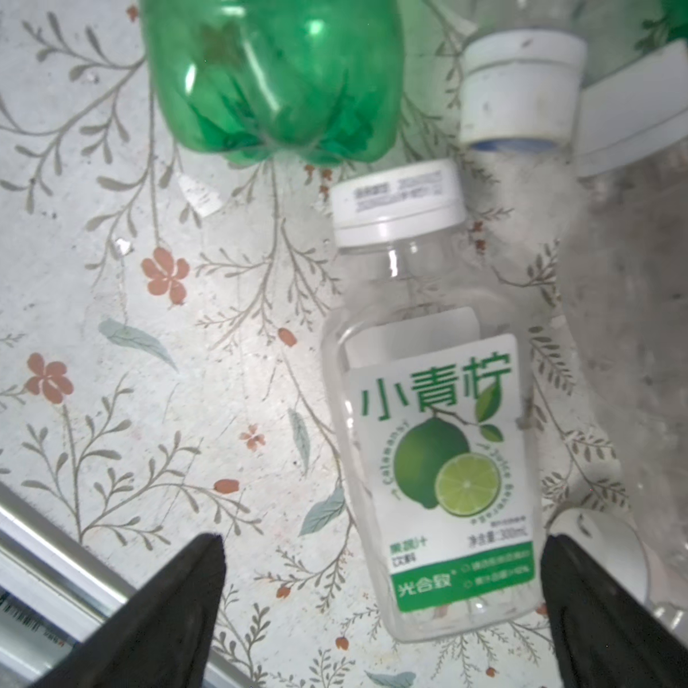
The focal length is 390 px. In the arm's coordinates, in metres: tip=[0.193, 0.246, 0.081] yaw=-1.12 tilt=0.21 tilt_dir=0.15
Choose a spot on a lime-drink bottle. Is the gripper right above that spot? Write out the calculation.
Lime-drink bottle: at (436, 416)
Where the gripper would land: (375, 479)
Offset right in the picture: about 0.019 m
Offset up in the picture: about 0.020 m
Picture right, in the arm's axes = (cos(yaw), sin(yaw)) = (cos(-1.12), sin(-1.12)) = (0.436, -0.900)
Picture up, in the arm's axes = (-sin(yaw), cos(yaw)) = (0.900, 0.436)
Move = offset right * picture right + offset up * picture up = 0.019 * (0.436, -0.900) + 0.020 * (0.900, 0.436) = (0.026, -0.008) m
New position = tip + move = (0.193, 0.246) + (0.026, -0.008) = (0.219, 0.238) m
Length of the move = sqrt(0.026^2 + (-0.008)^2) = 0.027 m
Lined up (within 0.02 m)? 0.027 >= 0.02, so no
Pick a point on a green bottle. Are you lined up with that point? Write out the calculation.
Green bottle: at (272, 77)
Where the gripper would land: (375, 479)
Offset right in the picture: about -0.021 m
Offset up in the picture: about 0.101 m
Picture right, in the arm's axes = (cos(yaw), sin(yaw)) = (cos(-1.12), sin(-1.12)) = (0.436, -0.900)
Picture up, in the arm's axes = (-sin(yaw), cos(yaw)) = (0.900, 0.436)
Move = offset right * picture right + offset up * picture up = -0.021 * (0.436, -0.900) + 0.101 * (0.900, 0.436) = (0.082, 0.063) m
New position = tip + move = (0.193, 0.246) + (0.082, 0.063) = (0.275, 0.309) m
Length of the move = sqrt(0.082^2 + 0.063^2) = 0.103 m
Lined up (within 0.02 m)? 0.103 >= 0.02, so no
